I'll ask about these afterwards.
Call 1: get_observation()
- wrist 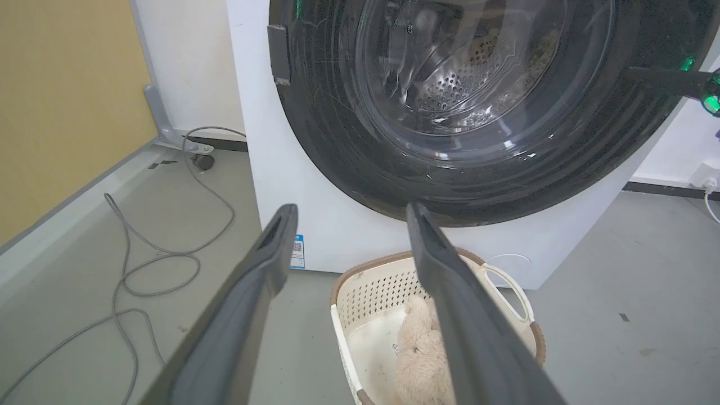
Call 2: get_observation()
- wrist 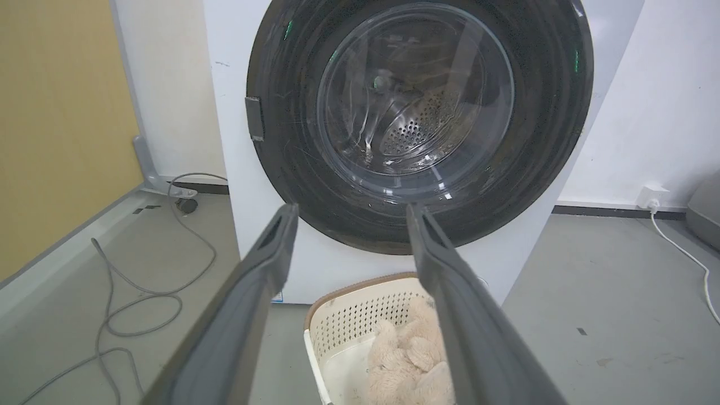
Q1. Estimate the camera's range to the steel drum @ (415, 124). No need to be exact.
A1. about 48 centimetres

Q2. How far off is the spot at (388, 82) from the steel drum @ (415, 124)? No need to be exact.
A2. about 9 centimetres

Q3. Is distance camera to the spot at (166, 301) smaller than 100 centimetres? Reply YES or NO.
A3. YES

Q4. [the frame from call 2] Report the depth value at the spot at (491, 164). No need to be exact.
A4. about 47 centimetres

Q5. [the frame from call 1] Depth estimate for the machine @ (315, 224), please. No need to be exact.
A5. about 52 centimetres

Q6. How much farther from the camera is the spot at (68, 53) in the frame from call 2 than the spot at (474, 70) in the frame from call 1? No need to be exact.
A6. 27 centimetres

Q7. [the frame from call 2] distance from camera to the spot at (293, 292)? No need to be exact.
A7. about 62 centimetres

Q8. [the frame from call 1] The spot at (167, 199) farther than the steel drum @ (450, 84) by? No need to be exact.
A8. about 41 centimetres

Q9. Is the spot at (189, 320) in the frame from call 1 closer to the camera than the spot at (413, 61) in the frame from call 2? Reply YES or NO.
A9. NO

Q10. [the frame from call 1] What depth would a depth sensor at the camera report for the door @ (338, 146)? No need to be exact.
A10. about 38 centimetres

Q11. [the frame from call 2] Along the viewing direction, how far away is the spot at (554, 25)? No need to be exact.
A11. about 33 centimetres

